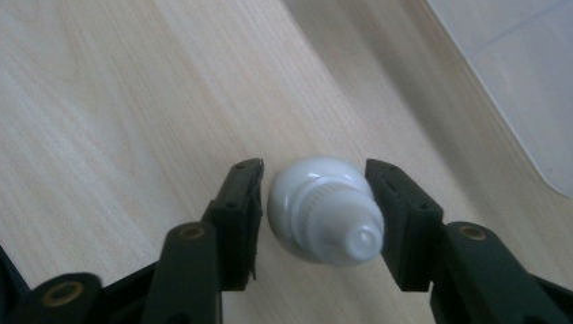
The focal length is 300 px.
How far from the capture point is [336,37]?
0.436ft

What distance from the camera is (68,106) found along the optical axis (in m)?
0.124

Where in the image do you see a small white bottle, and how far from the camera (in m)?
[324,210], 0.074 m

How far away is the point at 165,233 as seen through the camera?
0.417 feet

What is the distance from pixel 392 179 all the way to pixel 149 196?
99mm

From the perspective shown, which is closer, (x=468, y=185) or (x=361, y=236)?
(x=361, y=236)

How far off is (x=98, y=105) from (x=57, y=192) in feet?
0.134

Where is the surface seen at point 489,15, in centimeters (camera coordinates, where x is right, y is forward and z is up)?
(9.5, 13.8, 6.9)

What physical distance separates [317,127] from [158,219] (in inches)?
3.15

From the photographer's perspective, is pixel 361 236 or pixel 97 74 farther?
pixel 97 74

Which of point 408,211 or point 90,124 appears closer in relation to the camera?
point 408,211

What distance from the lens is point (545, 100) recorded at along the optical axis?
0.458ft

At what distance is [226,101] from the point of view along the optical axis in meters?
0.129

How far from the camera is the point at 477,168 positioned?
0.137 meters

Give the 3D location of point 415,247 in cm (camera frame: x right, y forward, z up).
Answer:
(3.2, 7.3, -2.1)

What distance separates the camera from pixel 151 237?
127 mm

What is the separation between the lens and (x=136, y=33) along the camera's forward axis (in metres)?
0.126

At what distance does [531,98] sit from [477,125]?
0.099ft
